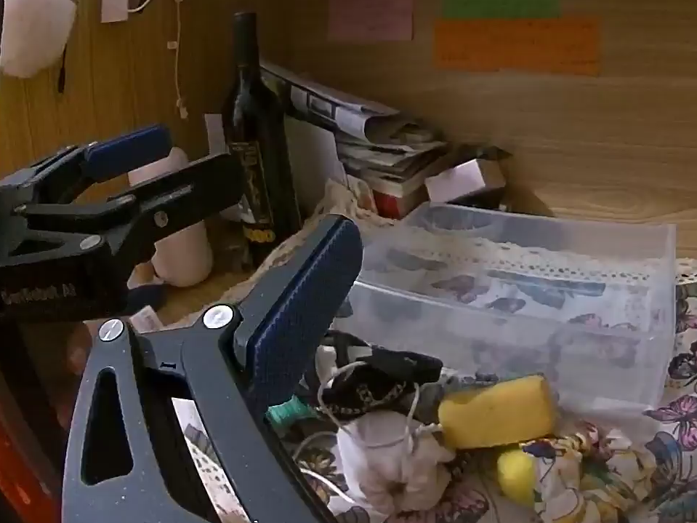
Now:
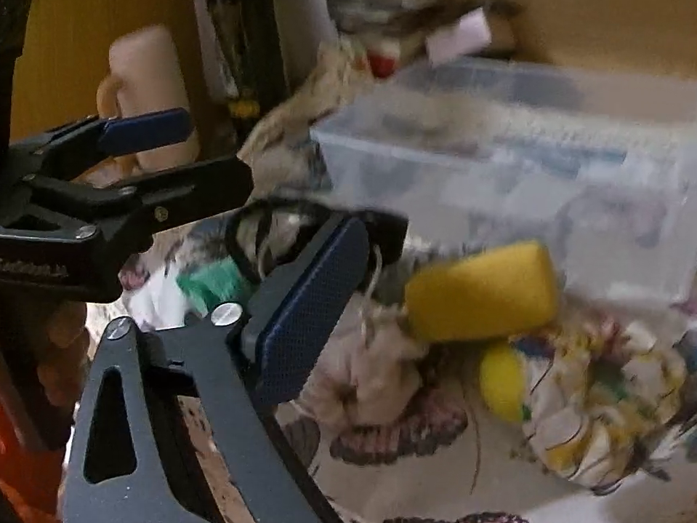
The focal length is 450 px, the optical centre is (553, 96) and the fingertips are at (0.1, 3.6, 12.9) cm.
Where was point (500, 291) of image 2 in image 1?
[512, 412]
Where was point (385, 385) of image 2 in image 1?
[428, 481]
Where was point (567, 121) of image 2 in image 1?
[552, 258]
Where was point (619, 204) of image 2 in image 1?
[599, 334]
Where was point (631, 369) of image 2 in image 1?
[614, 462]
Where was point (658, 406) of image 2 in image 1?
[634, 488]
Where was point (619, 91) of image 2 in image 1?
[597, 234]
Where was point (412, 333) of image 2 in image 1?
[444, 443]
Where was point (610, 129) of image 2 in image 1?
[591, 264]
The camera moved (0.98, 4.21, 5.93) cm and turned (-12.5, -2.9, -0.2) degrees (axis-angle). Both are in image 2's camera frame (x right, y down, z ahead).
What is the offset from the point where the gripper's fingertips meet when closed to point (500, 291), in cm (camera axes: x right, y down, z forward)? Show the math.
Match in image 1: (512, 412)
Lens distortion: too large to triangulate
Depth ≈ 16.3 cm
Right of the camera ≈ -2.0 cm
Down from the camera ≈ 7.6 cm
From the fingertips = (right, down, depth) - fingertips = (-2.0, 7.6, 16.3) - (0.1, 3.6, 12.9) = (-2.1, 4.0, 3.4) cm
Would the fingertips close on that exact spot? no
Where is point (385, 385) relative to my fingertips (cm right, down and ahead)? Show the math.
Match in image 1: (428, 481)
Lens distortion: too large to triangulate
Depth ≈ 13.7 cm
Right of the camera ≈ -6.4 cm
Down from the camera ≈ 11.1 cm
From the fingertips = (right, down, depth) - fingertips = (-6.4, 11.1, 13.7) - (0.1, 3.6, 12.9) = (-6.5, 7.5, 0.8) cm
Would the fingertips close on that exact spot? no
